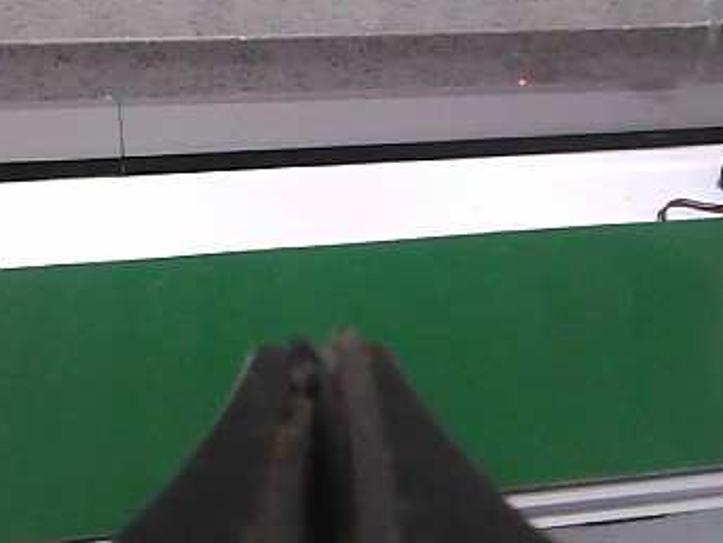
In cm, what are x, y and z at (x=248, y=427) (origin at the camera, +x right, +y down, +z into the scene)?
(-1.0, 1.4, 9.7)

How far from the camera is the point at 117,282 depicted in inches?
18.00

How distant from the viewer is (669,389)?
16.78 inches

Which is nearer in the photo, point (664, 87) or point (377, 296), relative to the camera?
point (377, 296)

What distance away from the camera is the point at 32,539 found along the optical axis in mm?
351

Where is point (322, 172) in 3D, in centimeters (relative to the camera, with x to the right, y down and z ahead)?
(-2.5, -6.4, 66.1)

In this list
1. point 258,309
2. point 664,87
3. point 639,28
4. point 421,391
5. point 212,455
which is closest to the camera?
point 212,455

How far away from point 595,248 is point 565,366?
0.086 m

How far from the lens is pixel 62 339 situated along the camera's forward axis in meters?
0.427

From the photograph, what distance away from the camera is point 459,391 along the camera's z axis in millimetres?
419

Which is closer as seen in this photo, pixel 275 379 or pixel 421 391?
pixel 275 379

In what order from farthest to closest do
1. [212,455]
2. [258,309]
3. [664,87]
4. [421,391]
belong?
[664,87] → [258,309] → [421,391] → [212,455]

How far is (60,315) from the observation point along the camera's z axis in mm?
438

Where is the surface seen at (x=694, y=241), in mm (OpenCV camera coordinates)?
(159, -15, 506)

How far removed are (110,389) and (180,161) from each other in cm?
27.9

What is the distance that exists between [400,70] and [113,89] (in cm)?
17.5

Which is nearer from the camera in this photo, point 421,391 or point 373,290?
point 421,391

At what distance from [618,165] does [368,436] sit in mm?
622

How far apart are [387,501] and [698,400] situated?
36.5cm

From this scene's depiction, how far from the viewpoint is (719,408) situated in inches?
16.55

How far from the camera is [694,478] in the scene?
1.300ft

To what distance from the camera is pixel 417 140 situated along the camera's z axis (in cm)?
68.3

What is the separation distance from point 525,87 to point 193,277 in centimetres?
29.5
